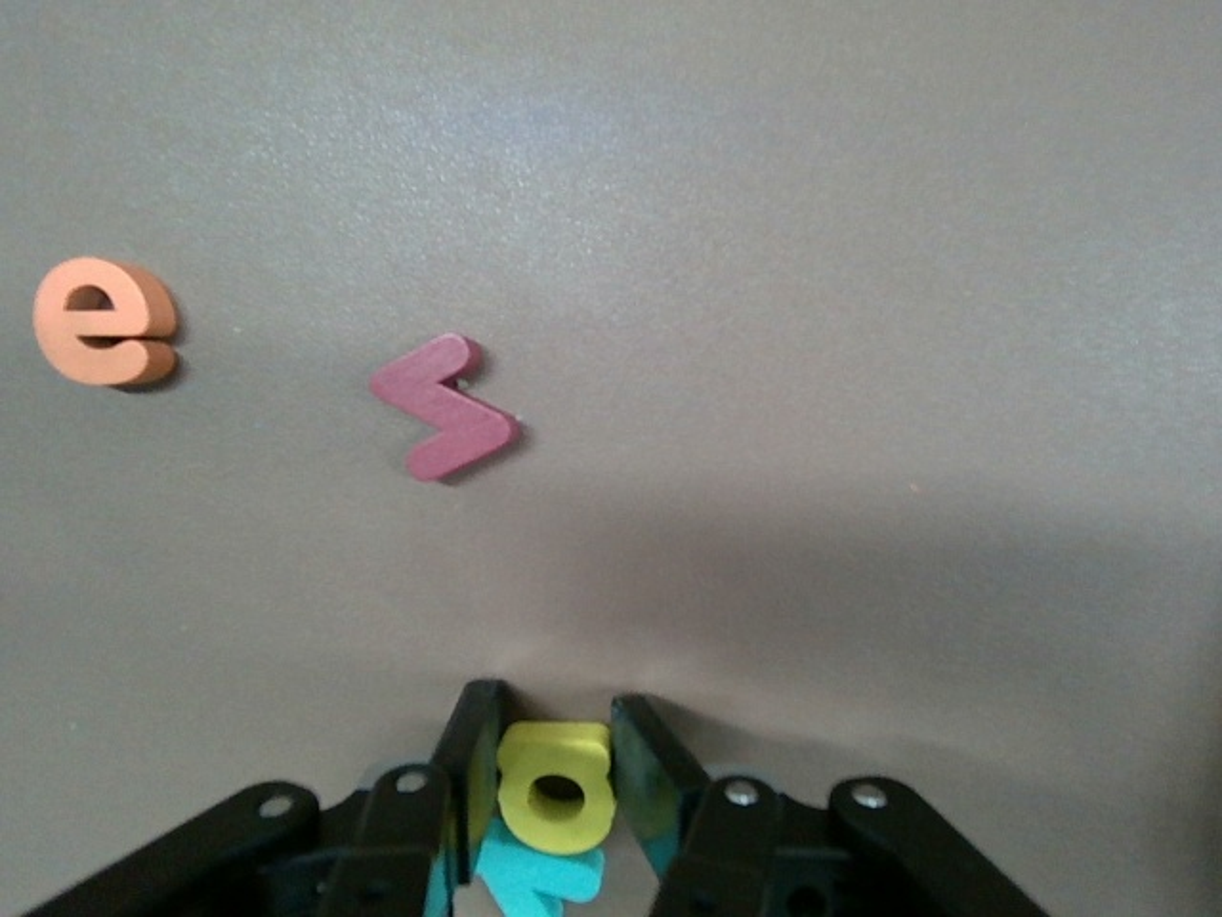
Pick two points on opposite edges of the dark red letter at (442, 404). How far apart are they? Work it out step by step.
Real size ≈ 2.5 cm
Edge pixels: (414, 350), (474, 465)
Size in the image = √((474 - 414)² + (465 - 350)²) = 130 px
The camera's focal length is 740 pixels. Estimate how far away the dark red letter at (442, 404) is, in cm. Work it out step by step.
Depth = focal length · real size / size in the image = 740 · 2.5 / 130 = 14.2 cm
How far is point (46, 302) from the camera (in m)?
0.149
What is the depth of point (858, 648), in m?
0.149
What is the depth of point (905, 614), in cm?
14.7
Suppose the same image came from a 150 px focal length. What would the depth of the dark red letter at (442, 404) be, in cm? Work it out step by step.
Depth = focal length · real size / size in the image = 150 · 2.5 / 130 = 2.9 cm
